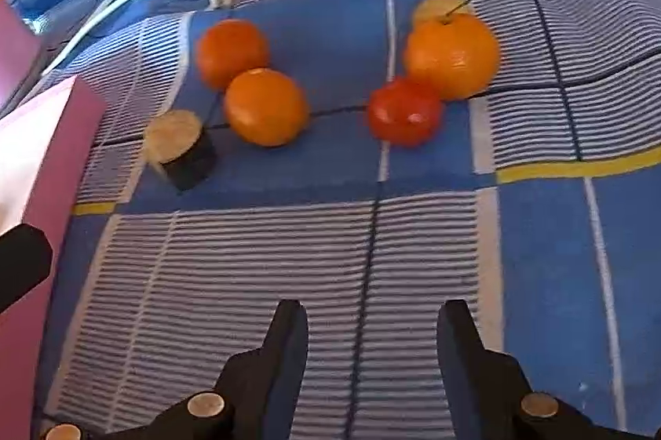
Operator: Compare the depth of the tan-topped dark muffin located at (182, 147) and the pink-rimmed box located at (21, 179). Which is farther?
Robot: pink-rimmed box
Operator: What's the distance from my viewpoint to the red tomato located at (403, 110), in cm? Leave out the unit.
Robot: 18.6
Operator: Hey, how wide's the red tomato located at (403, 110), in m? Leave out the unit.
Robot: 0.030
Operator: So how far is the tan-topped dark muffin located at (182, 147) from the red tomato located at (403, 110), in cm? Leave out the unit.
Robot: 9.9
